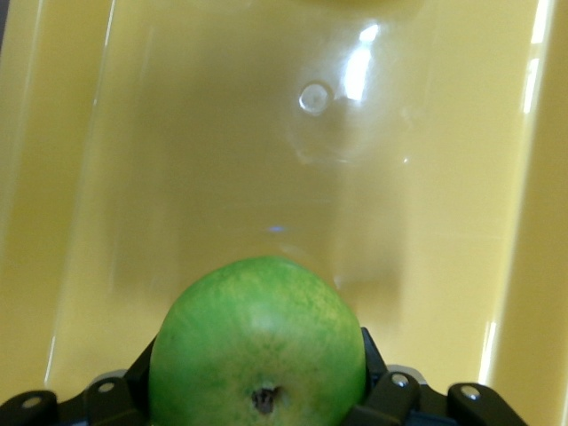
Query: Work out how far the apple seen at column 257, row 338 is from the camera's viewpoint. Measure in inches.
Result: Close to 4.0 in.
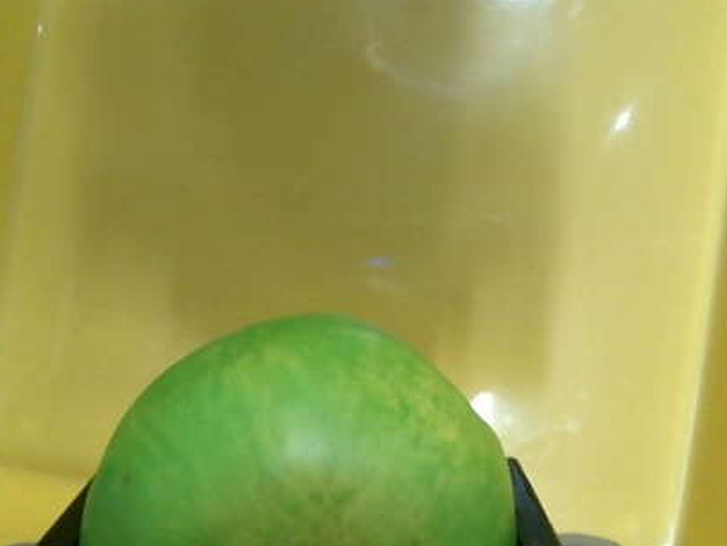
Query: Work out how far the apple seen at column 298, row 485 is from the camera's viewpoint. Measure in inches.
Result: Close to 4.0 in.
